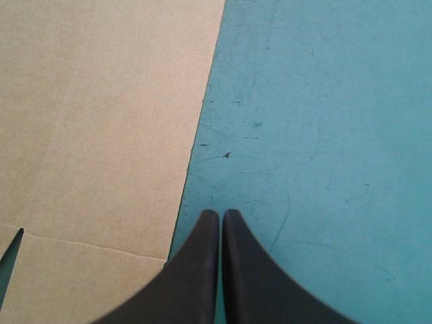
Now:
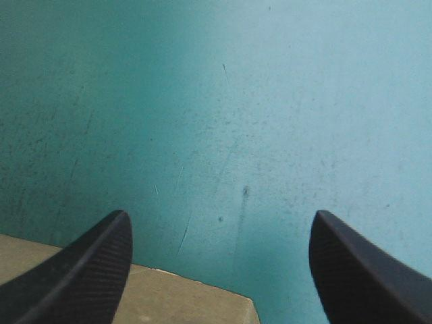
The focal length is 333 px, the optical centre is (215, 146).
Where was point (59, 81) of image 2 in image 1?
out of view
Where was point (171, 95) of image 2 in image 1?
out of view
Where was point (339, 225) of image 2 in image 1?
on the gripper
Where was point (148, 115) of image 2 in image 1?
out of view
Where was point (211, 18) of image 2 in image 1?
out of view
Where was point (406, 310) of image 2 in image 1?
on the gripper
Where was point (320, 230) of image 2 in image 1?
on the gripper
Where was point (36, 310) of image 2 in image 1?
on the gripper
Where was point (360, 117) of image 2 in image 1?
out of view
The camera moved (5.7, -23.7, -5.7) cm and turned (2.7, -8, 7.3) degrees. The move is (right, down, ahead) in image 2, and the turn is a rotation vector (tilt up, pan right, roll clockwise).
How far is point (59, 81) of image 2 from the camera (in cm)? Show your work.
Same point in image 1: out of view, so can't triangulate
Estimated depth ≈ 41.4 cm
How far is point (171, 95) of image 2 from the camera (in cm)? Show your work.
Same point in image 1: out of view, so can't triangulate
Estimated depth ≈ 38.6 cm
